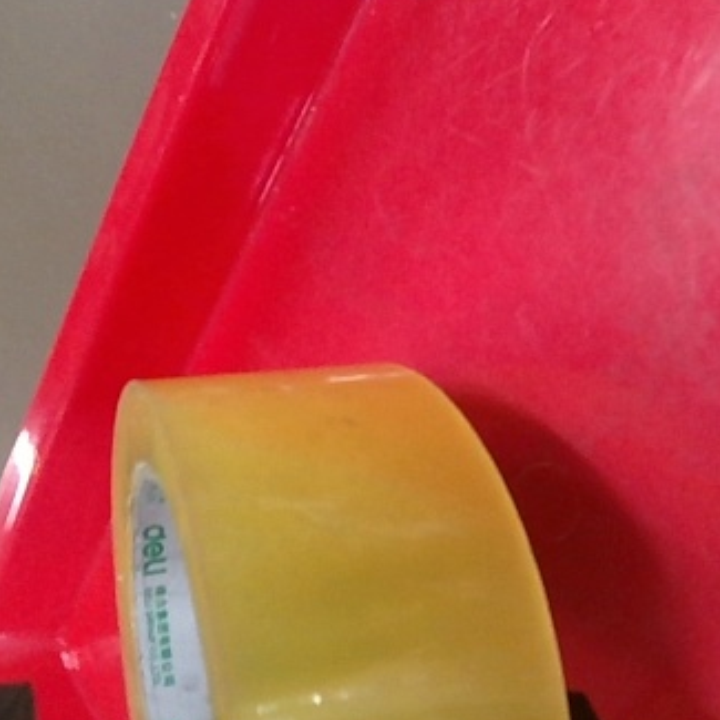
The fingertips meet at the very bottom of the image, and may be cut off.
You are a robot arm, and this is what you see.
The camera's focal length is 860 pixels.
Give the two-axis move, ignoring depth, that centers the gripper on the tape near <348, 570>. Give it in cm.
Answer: Needs 1 cm right and 4 cm up to point at the tape near <348, 570>.
